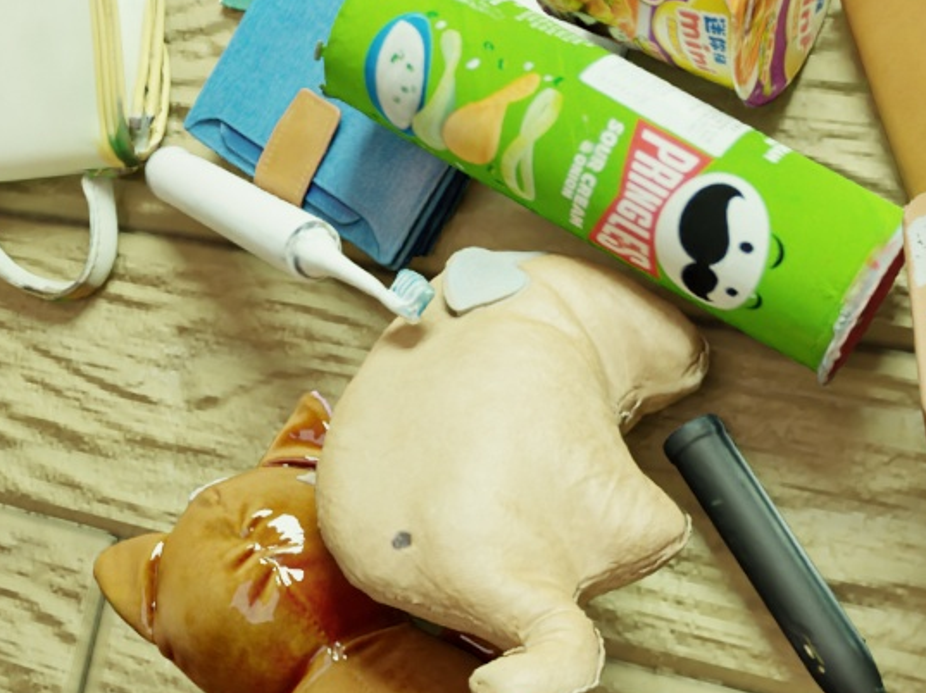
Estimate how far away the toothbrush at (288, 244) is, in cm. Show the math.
Edges: (144, 164), (425, 308)
Physical span across the view ≈ 13.1 cm
Span in pixels = √((425 − 144)² + (308 − 164)²) = 316 px
Focal length ≈ 1580 px
Distance = focal length × physical span / span in pixels = 1580 × 13.1 / 316 = 65.5 cm
